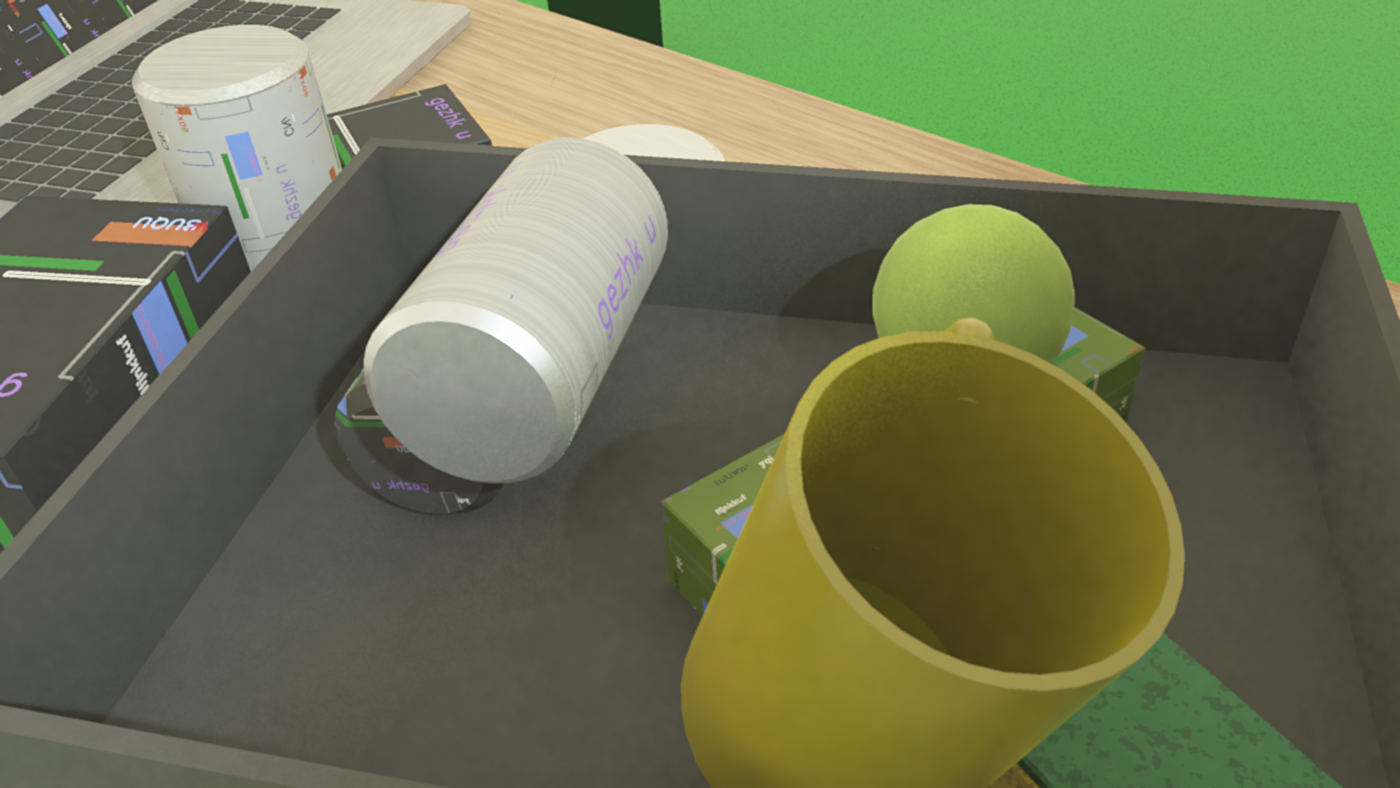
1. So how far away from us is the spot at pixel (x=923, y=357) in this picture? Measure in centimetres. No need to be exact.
26 centimeters
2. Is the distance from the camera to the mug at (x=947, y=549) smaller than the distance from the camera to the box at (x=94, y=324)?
yes
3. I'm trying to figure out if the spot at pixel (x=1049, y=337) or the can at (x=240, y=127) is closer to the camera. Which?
the spot at pixel (x=1049, y=337)
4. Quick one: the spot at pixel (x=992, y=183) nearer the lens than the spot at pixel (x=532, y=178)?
no
